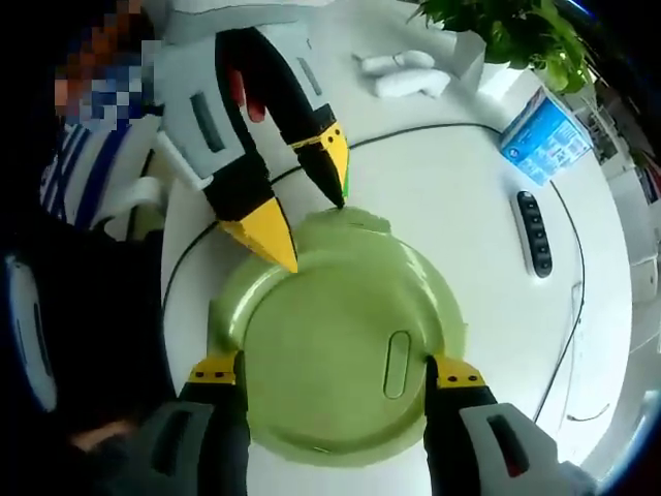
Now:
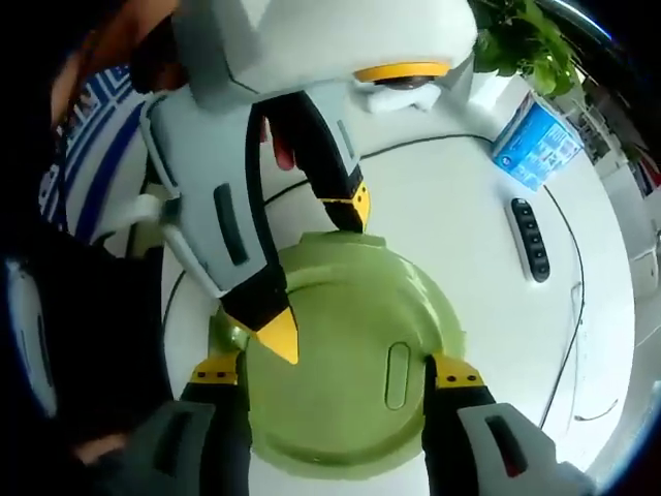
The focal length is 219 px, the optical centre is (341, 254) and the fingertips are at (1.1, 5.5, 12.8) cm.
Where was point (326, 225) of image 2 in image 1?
[324, 204]
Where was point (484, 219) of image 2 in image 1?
[488, 210]
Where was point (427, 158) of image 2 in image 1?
[433, 145]
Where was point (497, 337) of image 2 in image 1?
[498, 330]
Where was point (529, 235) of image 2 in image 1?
[533, 229]
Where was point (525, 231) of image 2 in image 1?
[529, 225]
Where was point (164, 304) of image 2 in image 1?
[164, 287]
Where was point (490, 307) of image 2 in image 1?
[490, 299]
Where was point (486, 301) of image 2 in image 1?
[487, 293]
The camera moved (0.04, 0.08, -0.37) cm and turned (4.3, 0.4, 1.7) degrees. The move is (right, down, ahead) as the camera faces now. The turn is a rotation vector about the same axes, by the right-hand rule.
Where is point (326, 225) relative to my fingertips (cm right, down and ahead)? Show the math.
Same point in image 1: (324, 204)
Lens distortion: small
With the camera's turn undone = (324, 204) rotated by (-4.3, -0.4, -1.7) degrees = (321, 222)
Disparity in x = 321 - 326 = -5 px, too small to triangulate
Depth ~ 22.0 cm
Right of the camera = (x - centre x) * depth / focal length = (326 - 341) * 22.0 / 219 = -1.5 cm
Down from the camera = (y - centre y) * depth / focal length = (225 - 254) * 22.0 / 219 = -2.9 cm
Offset = (right, down, depth) - fingertips = (-1.5, -2.9, 22.0) - (1.1, 5.5, 12.8) = (-2.6, -8.4, 9.2) cm
Would closing now pinch that exact spot? no
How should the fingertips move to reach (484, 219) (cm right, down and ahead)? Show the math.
Same point in image 1: (488, 210)
Lens distortion: too large to triangulate
Depth ~ 22.7 cm
Right of the camera ~ 17.8 cm
Down from the camera ~ -4.3 cm
Offset = (right, down, depth) - fingertips = (17.8, -4.3, 22.7) - (1.1, 5.5, 12.8) = (16.7, -9.8, 9.9) cm
Would closing now pinch that exact spot? no
